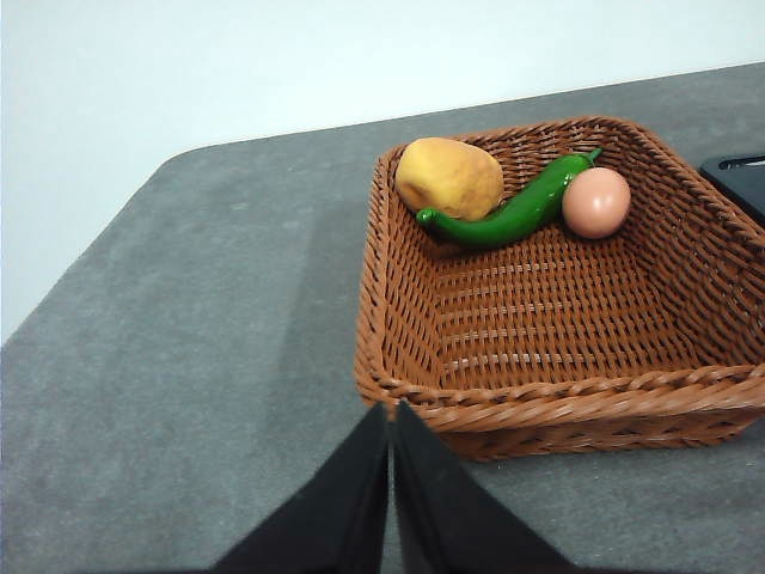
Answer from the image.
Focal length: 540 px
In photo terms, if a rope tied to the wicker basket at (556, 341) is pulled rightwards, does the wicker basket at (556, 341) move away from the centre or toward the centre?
away from the centre

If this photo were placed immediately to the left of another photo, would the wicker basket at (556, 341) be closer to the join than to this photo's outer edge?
yes

